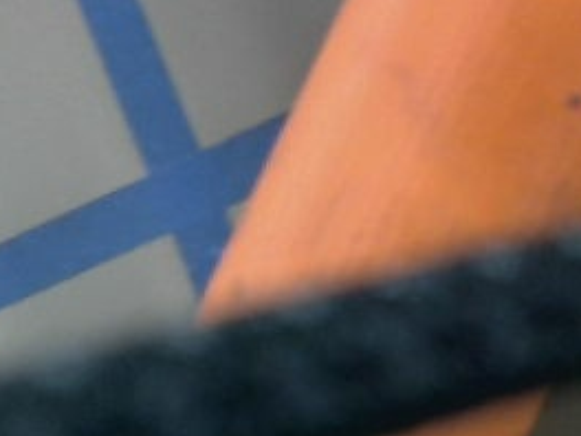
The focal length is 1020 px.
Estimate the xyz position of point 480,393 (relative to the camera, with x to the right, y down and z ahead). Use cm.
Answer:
(2.4, 2.2, 12.6)

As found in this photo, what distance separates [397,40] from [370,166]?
0.050 ft

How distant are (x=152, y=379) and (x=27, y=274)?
5.4 cm

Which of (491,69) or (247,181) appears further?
(247,181)

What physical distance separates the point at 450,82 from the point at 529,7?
0.012 m

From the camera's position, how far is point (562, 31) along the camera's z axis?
0.370 ft

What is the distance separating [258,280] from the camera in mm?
132

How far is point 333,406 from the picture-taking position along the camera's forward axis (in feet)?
0.416

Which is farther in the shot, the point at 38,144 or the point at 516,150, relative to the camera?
the point at 38,144

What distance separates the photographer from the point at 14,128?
0.606 ft

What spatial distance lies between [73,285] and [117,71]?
0.037 metres

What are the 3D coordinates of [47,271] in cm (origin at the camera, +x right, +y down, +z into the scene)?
(-4.1, 0.9, 18.3)

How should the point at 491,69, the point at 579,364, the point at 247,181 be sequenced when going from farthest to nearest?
the point at 247,181 → the point at 579,364 → the point at 491,69

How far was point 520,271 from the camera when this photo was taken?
125 millimetres

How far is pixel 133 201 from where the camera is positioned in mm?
178

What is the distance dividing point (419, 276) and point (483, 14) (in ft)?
0.106

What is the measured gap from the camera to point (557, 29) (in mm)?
113

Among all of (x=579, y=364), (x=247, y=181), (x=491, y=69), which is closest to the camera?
(x=491, y=69)

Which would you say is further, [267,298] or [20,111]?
[20,111]

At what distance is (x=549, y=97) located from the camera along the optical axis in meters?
0.114

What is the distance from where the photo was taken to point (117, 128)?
0.587ft

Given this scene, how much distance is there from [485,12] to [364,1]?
1.8 cm

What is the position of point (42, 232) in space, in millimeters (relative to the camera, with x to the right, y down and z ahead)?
(-42, 3, 183)
